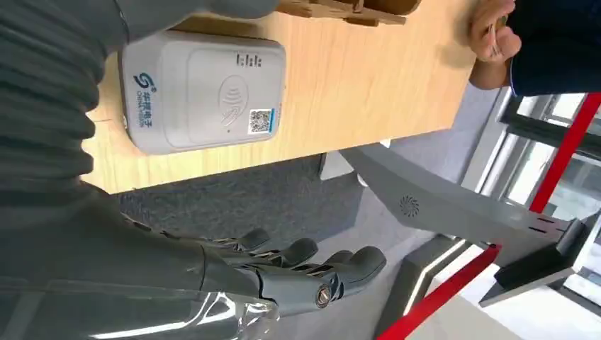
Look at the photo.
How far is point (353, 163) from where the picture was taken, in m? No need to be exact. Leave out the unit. 1.48
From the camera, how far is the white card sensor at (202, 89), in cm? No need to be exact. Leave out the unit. 23
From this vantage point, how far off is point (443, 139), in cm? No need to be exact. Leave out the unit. 253
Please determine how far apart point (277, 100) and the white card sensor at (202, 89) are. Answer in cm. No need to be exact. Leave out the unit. 7
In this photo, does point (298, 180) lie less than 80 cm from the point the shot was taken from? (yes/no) no
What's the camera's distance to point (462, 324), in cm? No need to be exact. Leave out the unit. 285
